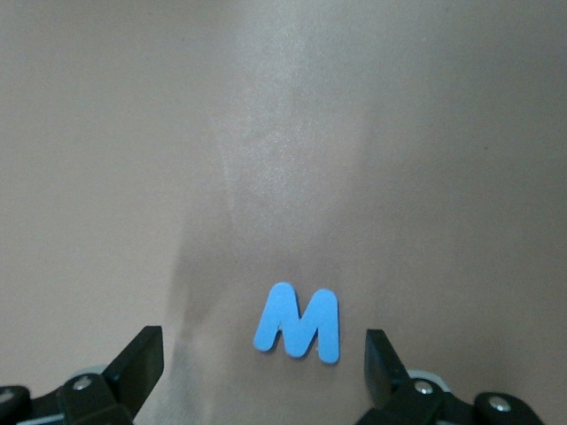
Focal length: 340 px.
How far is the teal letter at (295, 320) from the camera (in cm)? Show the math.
Actual size ≈ 3.5 cm
Opposite edges: (263, 314), (338, 328)
Apparent size = √((338 − 263)² + (328 − 314)²) = 76 px
Depth = focal length × actual size / apparent size = 340 × 3.5 / 76 = 15.7 cm
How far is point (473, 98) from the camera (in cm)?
16.7
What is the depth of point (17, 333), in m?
0.174
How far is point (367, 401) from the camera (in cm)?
15.4
